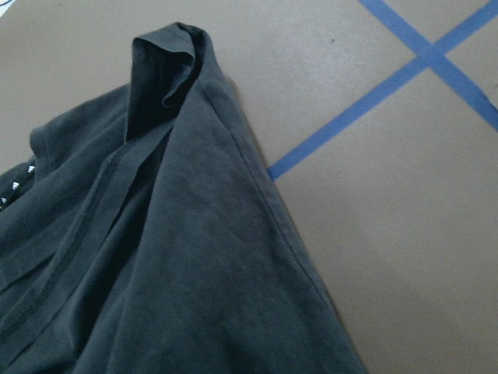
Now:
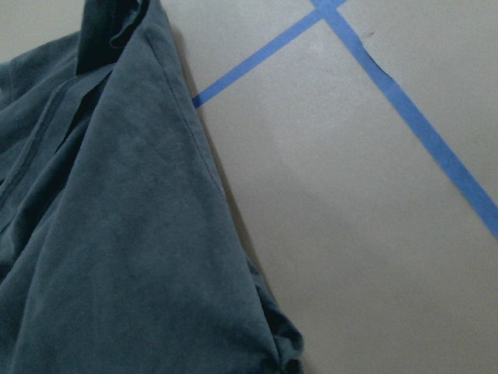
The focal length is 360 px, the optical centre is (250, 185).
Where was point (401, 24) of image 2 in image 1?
out of view
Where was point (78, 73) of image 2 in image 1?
[128, 139]
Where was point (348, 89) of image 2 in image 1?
[476, 155]
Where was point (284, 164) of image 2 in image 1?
[403, 250]
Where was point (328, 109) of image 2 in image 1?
[454, 181]
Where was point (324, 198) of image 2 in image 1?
[466, 296]
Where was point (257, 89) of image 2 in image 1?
[353, 155]
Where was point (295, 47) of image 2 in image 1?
[396, 103]
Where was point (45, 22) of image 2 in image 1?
[85, 77]
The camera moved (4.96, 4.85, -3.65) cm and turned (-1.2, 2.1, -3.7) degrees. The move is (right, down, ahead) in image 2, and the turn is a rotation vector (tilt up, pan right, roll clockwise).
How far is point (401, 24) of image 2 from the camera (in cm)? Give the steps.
Match in image 1: out of view, so can't triangulate
Depth by eye ≈ 22.3 cm
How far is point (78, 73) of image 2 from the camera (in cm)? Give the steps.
Match in image 1: (128, 139)
Lens distortion: small
With the camera's turn undone = (128, 139) rotated by (1.2, -2.1, 3.7) degrees = (116, 122)
Disparity in y = 122 − 73 = 49 px
Pixels from centre = 122 − 185 = -63 px
Depth = (focal length × move down − pixels from centre × move ahead) / disparity = (360 × 4.85 − (-63) × (-3.65)) / 49 = (1746 − 229.95) / 49 = 1516.05 / 49 = 30.9 cm
